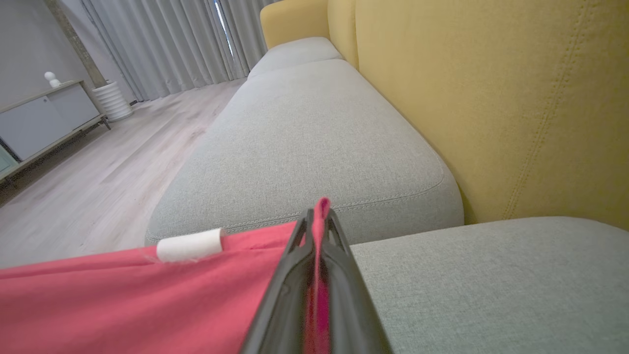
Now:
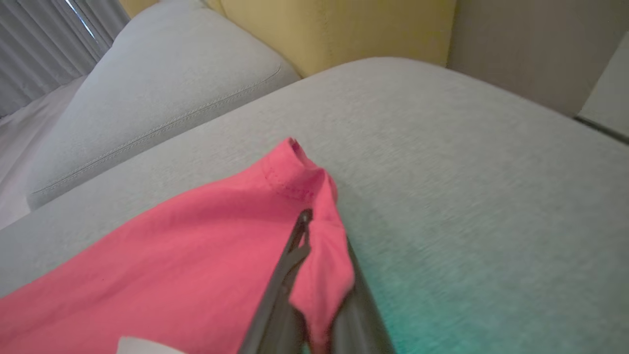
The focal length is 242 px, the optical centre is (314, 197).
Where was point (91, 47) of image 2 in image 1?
[227, 63]
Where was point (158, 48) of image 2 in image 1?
[301, 104]
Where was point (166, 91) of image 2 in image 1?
[311, 173]
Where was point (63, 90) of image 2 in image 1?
[195, 92]
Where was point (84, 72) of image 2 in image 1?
[216, 81]
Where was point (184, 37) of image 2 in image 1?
[327, 97]
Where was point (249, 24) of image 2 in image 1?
[394, 96]
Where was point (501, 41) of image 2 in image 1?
out of view
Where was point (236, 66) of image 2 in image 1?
[391, 162]
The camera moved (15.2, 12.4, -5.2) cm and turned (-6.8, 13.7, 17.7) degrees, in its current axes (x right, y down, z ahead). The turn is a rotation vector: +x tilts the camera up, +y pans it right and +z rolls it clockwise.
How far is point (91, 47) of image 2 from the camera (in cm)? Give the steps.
Same point in image 1: (227, 63)
Lens distortion: too large to triangulate
Depth ≈ 242.7 cm
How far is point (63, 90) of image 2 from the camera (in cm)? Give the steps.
Same point in image 1: (195, 92)
Lens distortion: too large to triangulate
Depth ≈ 231.3 cm
